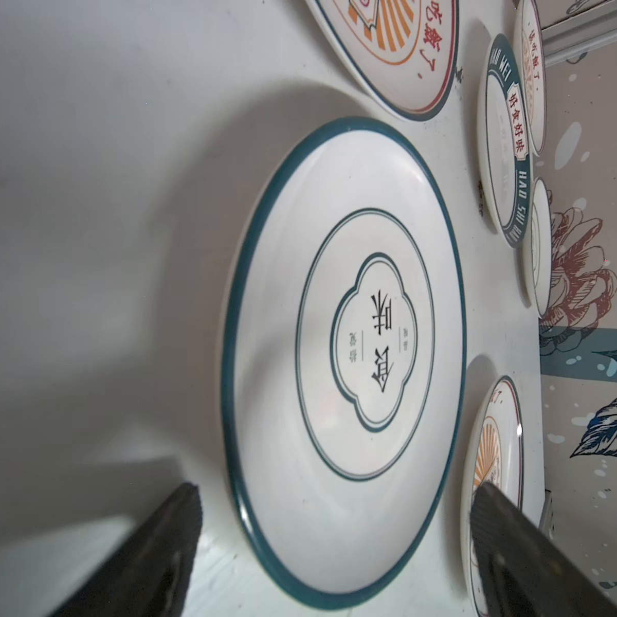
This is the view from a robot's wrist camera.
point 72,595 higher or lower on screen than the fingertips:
Lower
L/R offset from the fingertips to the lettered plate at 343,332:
Right: 6mm
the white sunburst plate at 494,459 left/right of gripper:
Right
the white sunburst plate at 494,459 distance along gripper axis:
171mm
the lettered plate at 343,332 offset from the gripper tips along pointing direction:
65mm
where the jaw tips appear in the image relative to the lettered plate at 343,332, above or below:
Below
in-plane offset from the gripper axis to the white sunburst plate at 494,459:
Right: 158mm / down: 189mm
